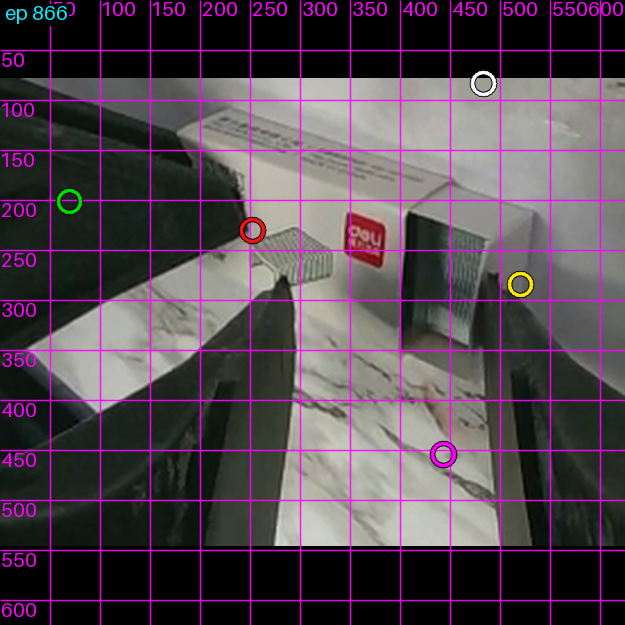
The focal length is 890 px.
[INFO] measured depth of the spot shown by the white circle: 14.1 cm
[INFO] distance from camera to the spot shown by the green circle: 16.2 cm
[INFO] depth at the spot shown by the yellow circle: 15.3 cm
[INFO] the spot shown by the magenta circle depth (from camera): 19.0 cm
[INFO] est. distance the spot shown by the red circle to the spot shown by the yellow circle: 5.3 cm
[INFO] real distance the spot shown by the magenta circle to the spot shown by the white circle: 8.3 cm
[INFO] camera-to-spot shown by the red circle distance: 17.4 cm
